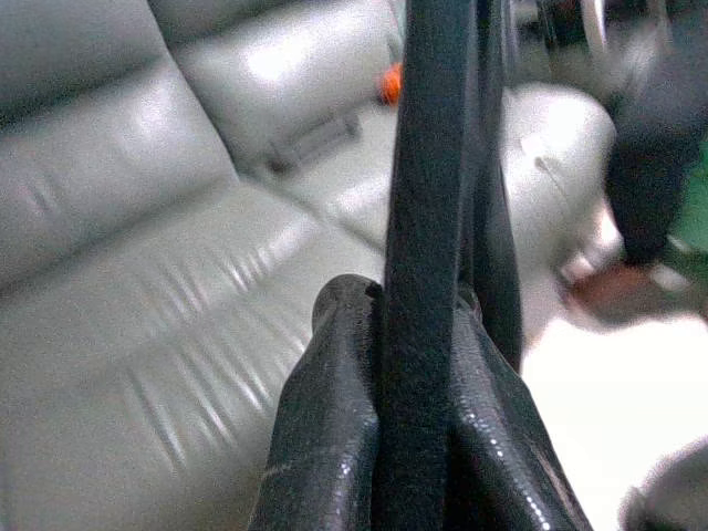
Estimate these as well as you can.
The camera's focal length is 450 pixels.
Find the distance between the surface at 117,430 and the camera.
Answer:
51.6 centimetres.
Is the surface at 121,325 or is the surface at 162,387 the farther one from the camera?
Answer:
The surface at 121,325.
Which of the surface at 237,410 and the surface at 664,320 is at the front, depth-wise?
Answer:
The surface at 237,410.
nearer the camera? the surface at 607,122 or the surface at 259,334
Answer:
The surface at 259,334.
how far apart the surface at 607,122 and the surface at 121,325
Answer:
95.0 centimetres.
